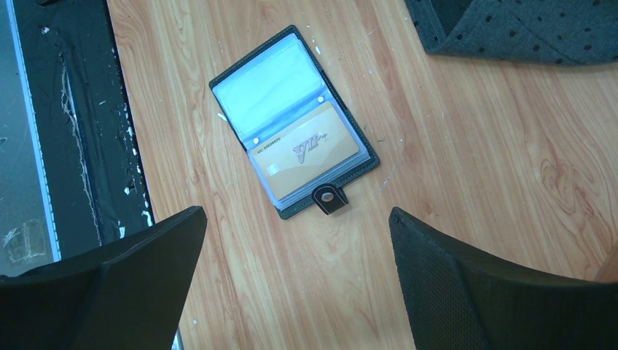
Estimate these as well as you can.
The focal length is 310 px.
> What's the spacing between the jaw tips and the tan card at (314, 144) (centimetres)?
13.5 centimeters.
